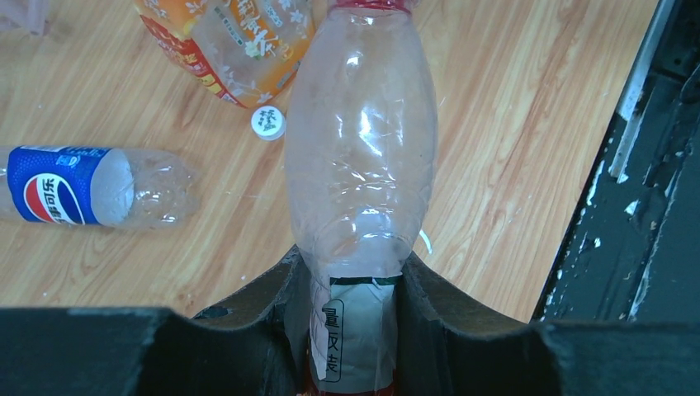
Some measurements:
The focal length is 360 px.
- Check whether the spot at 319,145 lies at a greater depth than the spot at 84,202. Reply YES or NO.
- NO.
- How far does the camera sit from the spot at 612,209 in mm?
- Around 306 mm.
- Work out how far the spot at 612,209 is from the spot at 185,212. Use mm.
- Around 367 mm.
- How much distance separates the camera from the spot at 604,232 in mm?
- Around 304 mm.
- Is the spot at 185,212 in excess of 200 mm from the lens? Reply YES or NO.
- YES.
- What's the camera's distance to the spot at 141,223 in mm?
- Around 280 mm.
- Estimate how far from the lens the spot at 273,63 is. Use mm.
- Around 297 mm.
